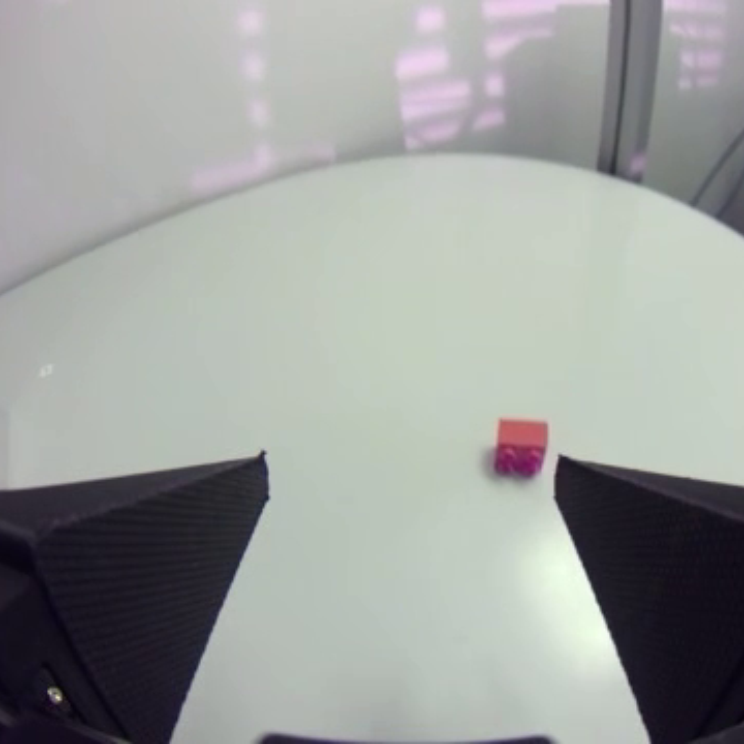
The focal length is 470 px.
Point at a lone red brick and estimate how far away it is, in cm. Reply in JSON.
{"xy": [521, 447], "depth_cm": 27.5}
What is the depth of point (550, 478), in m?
0.289
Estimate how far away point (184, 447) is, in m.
0.326
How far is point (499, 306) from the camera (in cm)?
40.8
